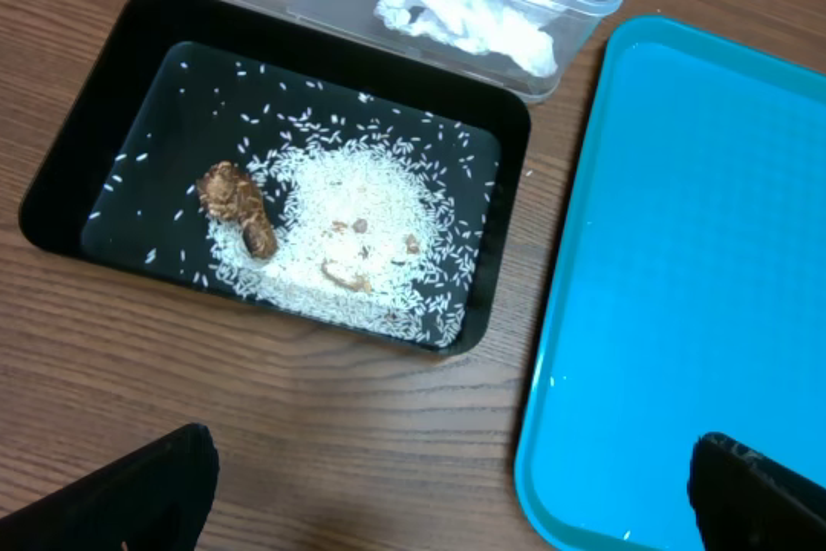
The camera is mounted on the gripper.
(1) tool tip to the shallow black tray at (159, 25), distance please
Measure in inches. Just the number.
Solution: 14
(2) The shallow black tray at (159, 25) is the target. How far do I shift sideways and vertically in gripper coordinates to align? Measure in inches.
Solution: 8 left, 3 up
